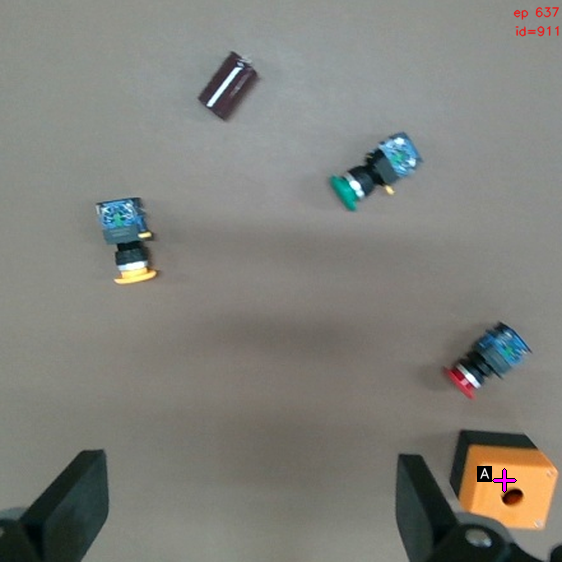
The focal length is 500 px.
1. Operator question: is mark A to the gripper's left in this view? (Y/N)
N
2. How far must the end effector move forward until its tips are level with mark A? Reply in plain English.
The remaining forward travel before the fingers are even with mark A is 29.8 centimeters.
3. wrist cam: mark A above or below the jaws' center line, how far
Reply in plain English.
To bring the jaws onto mark A vertically in the wrist view, the gripper should travel 16.8 centimeters down.
